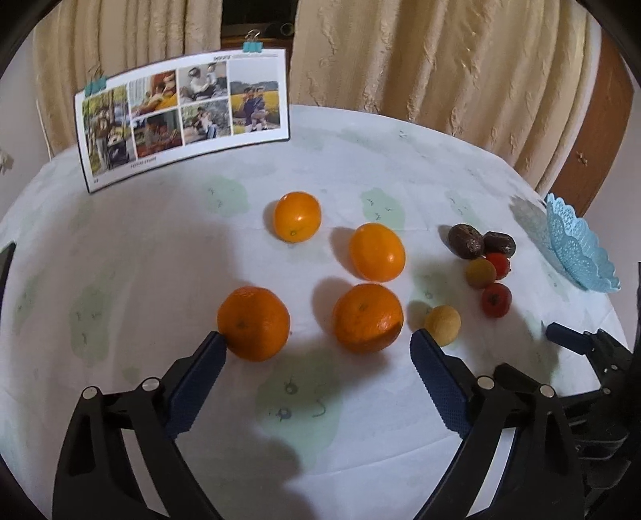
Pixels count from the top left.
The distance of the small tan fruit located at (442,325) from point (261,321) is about 0.11 metres.
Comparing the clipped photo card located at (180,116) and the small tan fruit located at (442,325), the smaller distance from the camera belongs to the small tan fruit.
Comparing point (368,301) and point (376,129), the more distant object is point (376,129).
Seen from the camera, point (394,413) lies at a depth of 0.12 metres.
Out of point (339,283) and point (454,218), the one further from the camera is point (454,218).
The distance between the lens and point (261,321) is 0.11 metres.
